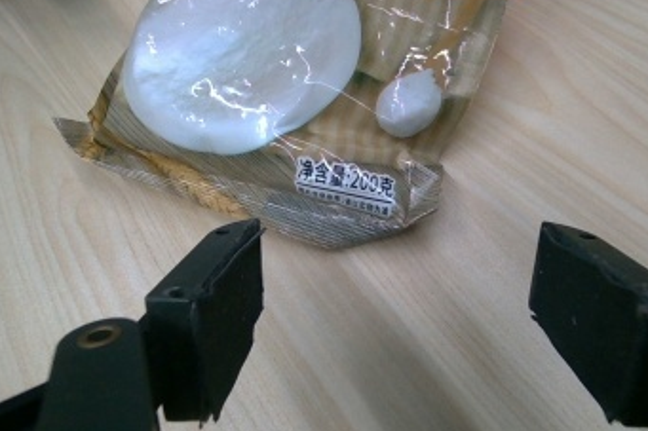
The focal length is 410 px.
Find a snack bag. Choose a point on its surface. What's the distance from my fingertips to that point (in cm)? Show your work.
Where the fingertips would meet: at (389, 238), depth ≈ 11.2 cm
Snack bag: at (287, 92), depth ≈ 13.7 cm
Ahead = object depth − fingertip depth = 13.7 − 11.2 = 2.5 cm
Right of the fingertips ≈ -3.2 cm
Down from the fingertips ≈ -4.7 cm
Distance = √(ahead² + right² + down²) = √(2.5² + (-3.2)² + (-4.7)²) = 6.2 cm
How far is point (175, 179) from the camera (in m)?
0.153
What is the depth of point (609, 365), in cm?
7.0
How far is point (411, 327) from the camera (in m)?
0.131
